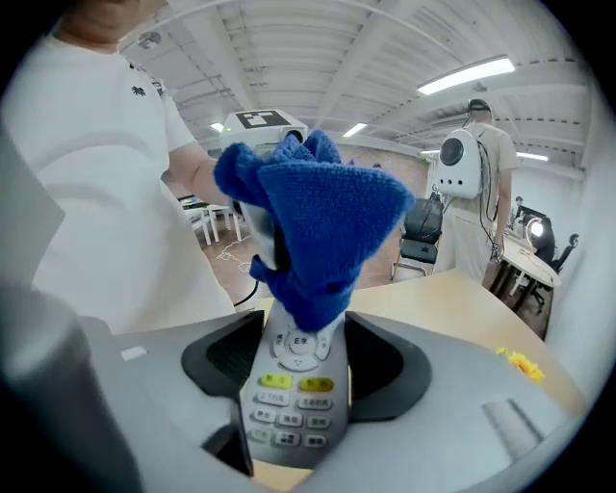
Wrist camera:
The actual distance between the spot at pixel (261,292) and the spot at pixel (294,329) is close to 158 centimeters.
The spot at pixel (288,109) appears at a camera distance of 256 centimeters.
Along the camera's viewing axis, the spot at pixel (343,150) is 398 centimeters out.
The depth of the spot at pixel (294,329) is 7 centimeters.
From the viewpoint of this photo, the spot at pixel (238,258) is 207 centimeters away.
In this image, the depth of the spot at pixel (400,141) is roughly 362 centimeters.
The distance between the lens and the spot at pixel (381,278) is 166 centimeters.
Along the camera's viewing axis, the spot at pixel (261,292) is 149 centimeters out.
